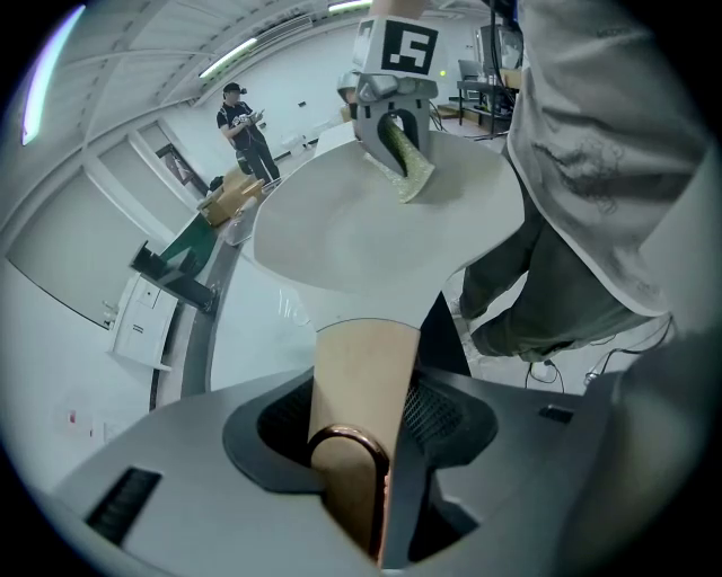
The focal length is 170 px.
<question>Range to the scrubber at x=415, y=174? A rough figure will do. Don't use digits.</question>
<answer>twenty-one centimetres</answer>
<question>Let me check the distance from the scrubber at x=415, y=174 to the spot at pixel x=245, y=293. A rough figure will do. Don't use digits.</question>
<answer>thirty-nine centimetres</answer>
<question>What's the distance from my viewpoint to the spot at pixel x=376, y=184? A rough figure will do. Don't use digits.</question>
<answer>twenty-nine centimetres</answer>
